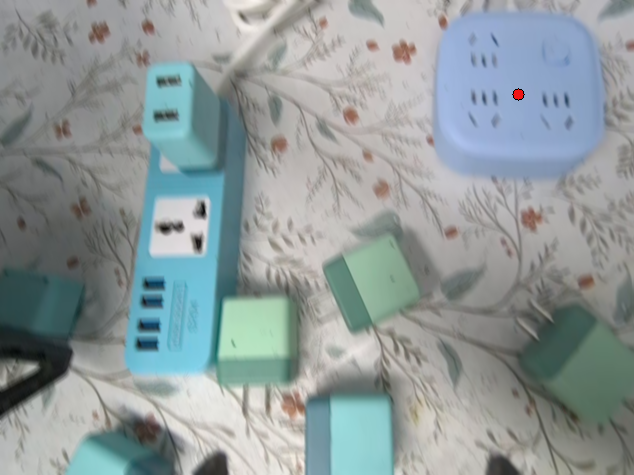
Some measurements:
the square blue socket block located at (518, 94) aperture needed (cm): 10
